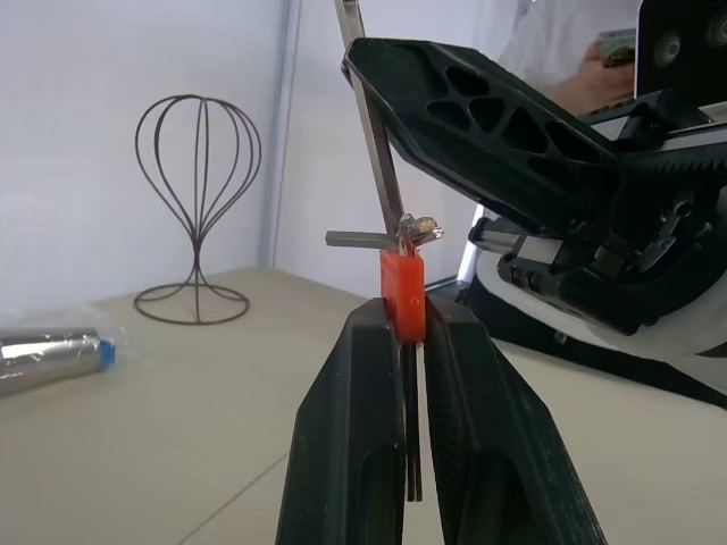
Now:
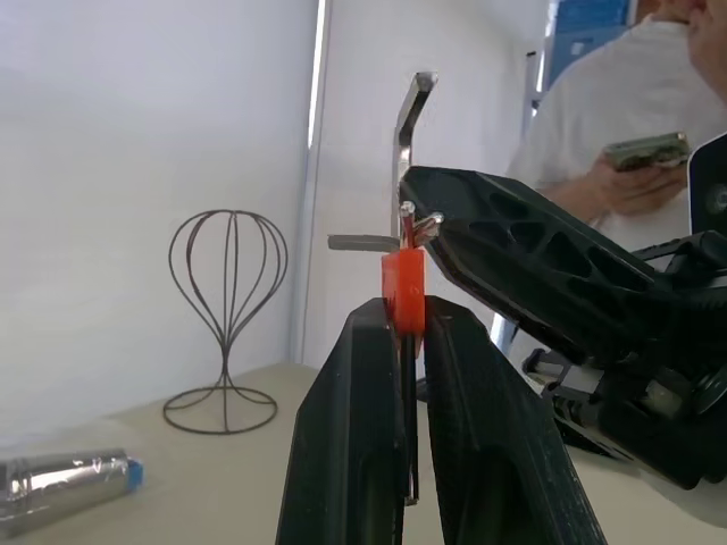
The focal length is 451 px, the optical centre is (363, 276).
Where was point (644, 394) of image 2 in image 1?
moved
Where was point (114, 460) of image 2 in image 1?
[85, 337]
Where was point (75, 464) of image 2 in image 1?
[46, 338]
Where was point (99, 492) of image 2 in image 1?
[72, 366]
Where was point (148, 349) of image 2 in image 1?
[116, 240]
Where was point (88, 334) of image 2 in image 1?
[51, 221]
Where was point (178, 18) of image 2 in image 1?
out of view
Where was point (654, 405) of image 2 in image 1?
moved
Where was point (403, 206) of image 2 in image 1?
on the gripper
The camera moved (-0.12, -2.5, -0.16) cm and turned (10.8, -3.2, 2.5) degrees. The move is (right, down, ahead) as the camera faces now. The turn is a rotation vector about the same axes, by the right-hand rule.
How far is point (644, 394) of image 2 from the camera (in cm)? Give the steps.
In image 1: it moved, so can't triangulate
Depth by eye ≈ 10.1 cm
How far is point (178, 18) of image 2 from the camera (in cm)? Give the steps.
In image 1: out of view, so can't triangulate
Depth by eye ≈ 70.5 cm
